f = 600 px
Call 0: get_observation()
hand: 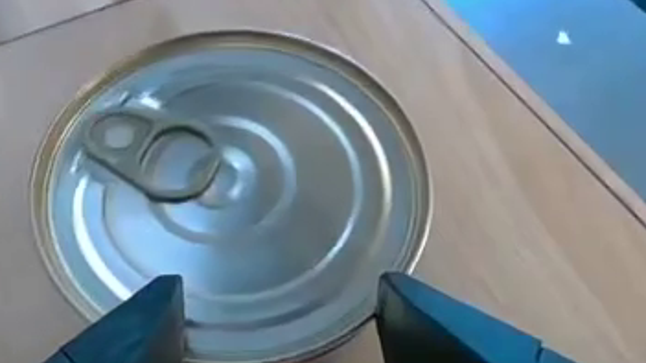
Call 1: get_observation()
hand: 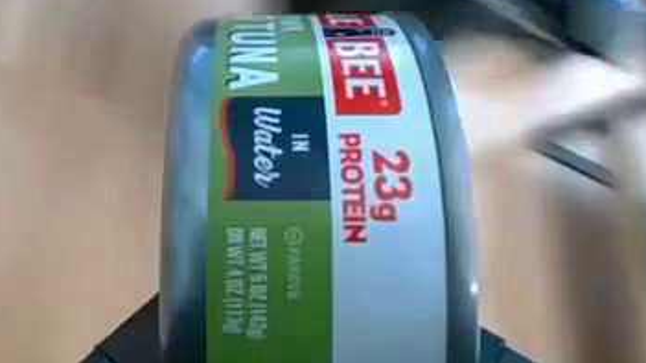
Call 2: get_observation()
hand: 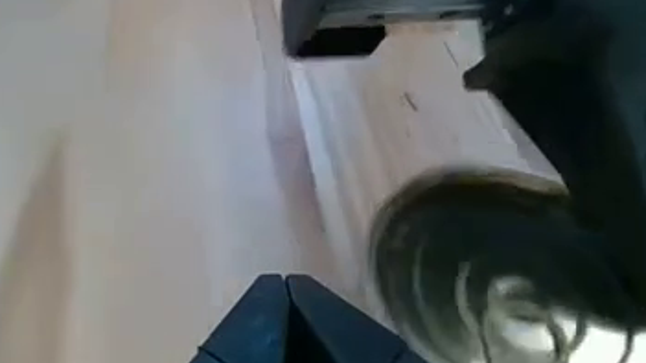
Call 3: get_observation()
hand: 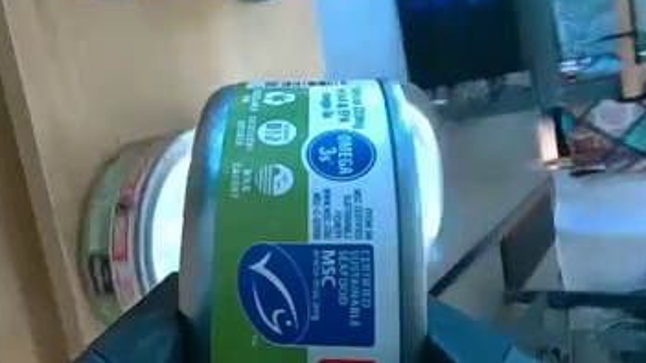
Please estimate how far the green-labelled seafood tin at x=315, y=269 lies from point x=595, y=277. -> Approximately 523.9 cm.
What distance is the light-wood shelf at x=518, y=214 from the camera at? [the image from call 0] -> Approximately 18.3 cm.
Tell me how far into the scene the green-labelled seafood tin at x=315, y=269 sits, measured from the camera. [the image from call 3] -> Approximately 7.9 cm.
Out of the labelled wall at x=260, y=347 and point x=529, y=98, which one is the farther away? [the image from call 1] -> Point x=529, y=98.
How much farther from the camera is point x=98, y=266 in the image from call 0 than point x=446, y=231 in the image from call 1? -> 4.8 cm.
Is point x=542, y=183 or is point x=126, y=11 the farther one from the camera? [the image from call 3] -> Point x=542, y=183.
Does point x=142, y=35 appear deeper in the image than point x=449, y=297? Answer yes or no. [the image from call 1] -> Yes.
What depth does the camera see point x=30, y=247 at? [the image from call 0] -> Approximately 16.1 cm.
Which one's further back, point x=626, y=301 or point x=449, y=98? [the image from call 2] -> Point x=449, y=98.
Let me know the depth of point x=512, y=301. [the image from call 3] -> Approximately 398.1 cm.
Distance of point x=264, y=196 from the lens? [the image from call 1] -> Approximately 6.6 cm.
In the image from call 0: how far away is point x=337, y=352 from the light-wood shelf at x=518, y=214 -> Approximately 6.8 cm.
